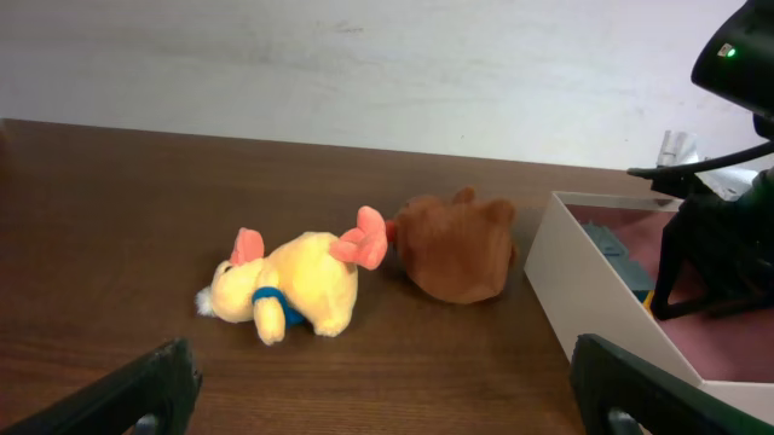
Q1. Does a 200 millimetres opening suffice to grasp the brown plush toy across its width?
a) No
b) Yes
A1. b

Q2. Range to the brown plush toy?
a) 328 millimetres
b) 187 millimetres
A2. a

